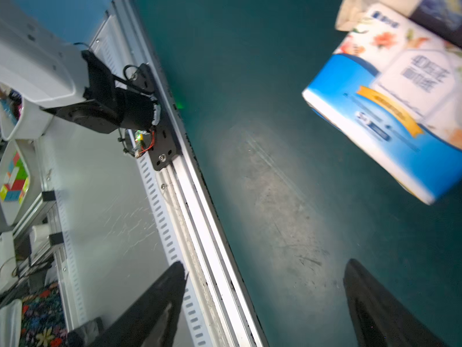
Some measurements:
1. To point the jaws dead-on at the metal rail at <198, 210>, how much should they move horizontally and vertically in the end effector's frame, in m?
Left: 0.103 m, then down: 0.117 m.
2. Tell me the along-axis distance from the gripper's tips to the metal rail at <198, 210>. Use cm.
19.8 cm.
